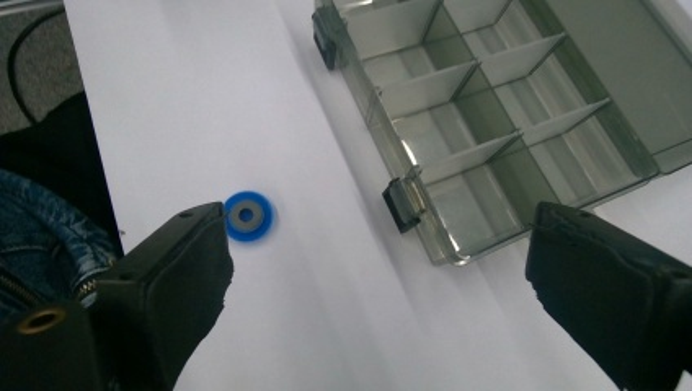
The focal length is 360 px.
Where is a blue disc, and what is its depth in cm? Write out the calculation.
Position in the image: (248, 207)
Edge pixels: (246, 191), (250, 240)
Size in the image = sqrt((250 - 246)^2 + (240 - 191)^2) = 49 px
True size: about 2.8 cm
Distance from the camera = focal length * true size / size in the image = 360 * 2.8 / 49 = 20.6 cm
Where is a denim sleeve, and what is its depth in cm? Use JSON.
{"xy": [56, 248], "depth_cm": 23.4}
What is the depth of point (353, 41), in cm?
21.9
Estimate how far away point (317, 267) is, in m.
0.199
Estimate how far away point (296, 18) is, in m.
0.250
